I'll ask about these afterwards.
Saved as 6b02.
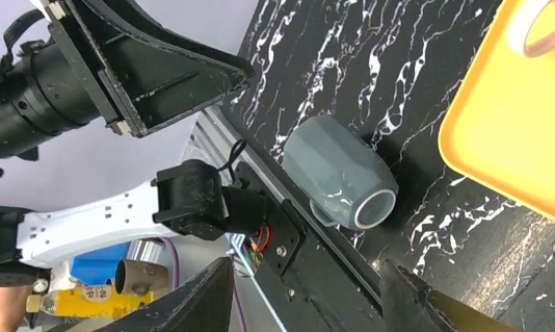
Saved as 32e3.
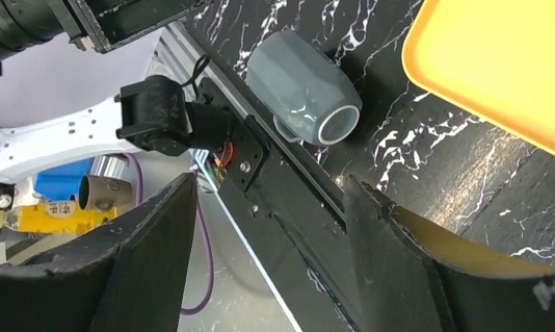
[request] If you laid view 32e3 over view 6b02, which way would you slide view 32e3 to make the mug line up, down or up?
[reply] Down
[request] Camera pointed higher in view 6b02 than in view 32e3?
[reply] Yes
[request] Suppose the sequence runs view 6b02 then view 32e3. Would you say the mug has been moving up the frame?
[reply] Yes
